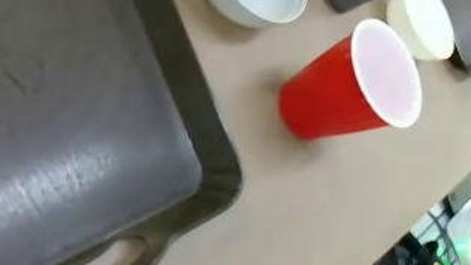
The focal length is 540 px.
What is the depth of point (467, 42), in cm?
87.3
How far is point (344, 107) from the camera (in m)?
0.450
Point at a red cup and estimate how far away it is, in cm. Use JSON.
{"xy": [335, 101], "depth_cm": 45.2}
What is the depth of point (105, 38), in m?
0.383
